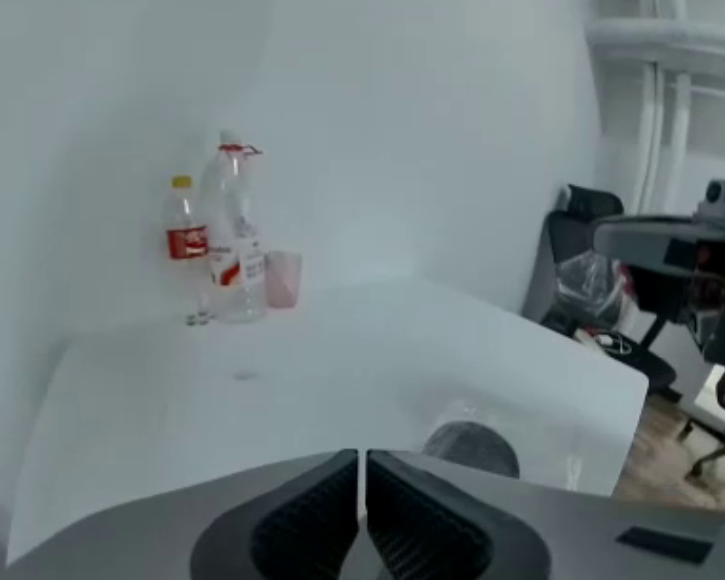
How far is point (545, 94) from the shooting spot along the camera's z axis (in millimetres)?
938

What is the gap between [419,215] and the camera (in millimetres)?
737

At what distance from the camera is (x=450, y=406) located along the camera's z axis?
315 mm

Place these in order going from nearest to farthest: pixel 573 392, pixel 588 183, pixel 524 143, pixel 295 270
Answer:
1. pixel 573 392
2. pixel 295 270
3. pixel 524 143
4. pixel 588 183

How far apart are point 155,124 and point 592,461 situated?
2.353ft

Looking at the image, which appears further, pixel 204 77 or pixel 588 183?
pixel 588 183

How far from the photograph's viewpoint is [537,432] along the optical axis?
0.275m

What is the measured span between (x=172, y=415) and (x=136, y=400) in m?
0.061

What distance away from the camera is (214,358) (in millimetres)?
369

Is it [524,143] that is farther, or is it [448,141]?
[524,143]

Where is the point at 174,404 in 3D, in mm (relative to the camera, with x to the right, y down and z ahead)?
(-216, 128, 277)

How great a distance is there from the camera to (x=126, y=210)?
35.8 centimetres

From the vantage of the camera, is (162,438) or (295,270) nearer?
(162,438)

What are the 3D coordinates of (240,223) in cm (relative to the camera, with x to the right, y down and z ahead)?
(-20.4, -11.4, 45.7)

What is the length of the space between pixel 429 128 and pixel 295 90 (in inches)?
13.76

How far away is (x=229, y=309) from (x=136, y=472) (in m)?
0.296

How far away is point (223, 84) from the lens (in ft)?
1.248

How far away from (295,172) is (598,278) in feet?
4.930

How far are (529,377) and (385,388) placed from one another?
0.222 meters

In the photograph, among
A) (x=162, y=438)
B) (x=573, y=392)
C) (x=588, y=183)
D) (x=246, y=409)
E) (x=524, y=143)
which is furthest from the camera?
(x=588, y=183)

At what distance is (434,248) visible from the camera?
819 mm

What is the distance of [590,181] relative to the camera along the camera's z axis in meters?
1.572

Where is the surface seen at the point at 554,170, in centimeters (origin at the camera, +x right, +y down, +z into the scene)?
(90.8, -58.3, 117.3)
